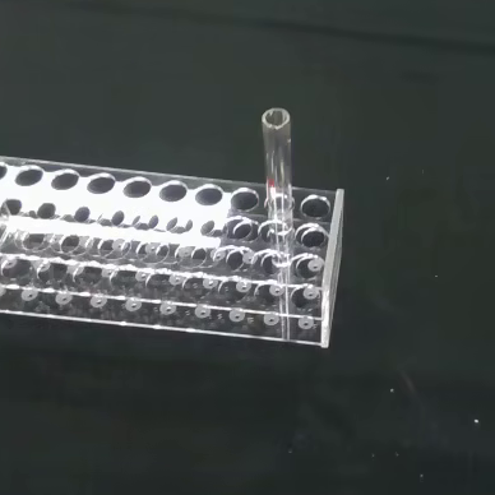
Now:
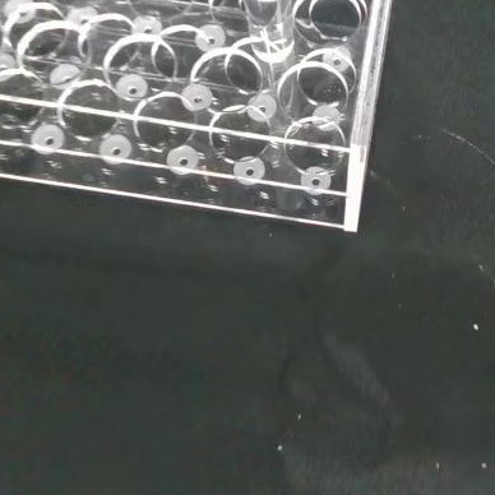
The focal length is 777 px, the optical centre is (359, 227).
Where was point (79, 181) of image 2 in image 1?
[184, 326]
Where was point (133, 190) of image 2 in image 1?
[211, 330]
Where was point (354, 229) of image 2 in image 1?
[326, 345]
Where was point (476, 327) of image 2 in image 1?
[392, 390]
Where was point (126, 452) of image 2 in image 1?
[210, 456]
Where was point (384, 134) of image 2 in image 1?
[342, 299]
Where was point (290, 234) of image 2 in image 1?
[293, 348]
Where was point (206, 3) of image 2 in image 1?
[248, 239]
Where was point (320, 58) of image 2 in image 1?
[307, 256]
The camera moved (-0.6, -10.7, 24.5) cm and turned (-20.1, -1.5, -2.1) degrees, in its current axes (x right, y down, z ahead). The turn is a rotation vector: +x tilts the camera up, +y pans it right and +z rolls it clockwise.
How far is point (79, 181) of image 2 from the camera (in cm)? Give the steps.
Same point in image 1: (184, 326)
Lens distortion: small
Without the rotation = (184, 326) rotated by (20.1, 1.5, 2.1) degrees = (204, 44)
Shift in y = 44 − 181 = -137 px
Pixels from centre = 44 − 227 = -183 px
Depth = (focal length × move down − pixels from centre × move ahead) / shift = (777 × (-10.7) − (-183) × 24.5) / (-137) = (-8313.9 − (-4483.5)) / (-137) = -3830.4 / (-137) = 28.0 cm
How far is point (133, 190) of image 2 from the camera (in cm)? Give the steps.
Same point in image 1: (211, 330)
Lens distortion: small
Without the rotation = (211, 330) rotated by (20.1, 1.5, 2.1) degrees = (231, 49)
Shift in y = 49 − 190 = -141 px
Pixels from centre = 49 − 227 = -178 px
Depth = (focal length × move down − pixels from centre × move ahead) / shift = (777 × (-10.7) − (-178) × 24.5) / (-141) = (-8313.9 − (-4361)) / (-141) = -3952.9 / (-141) = 28.0 cm
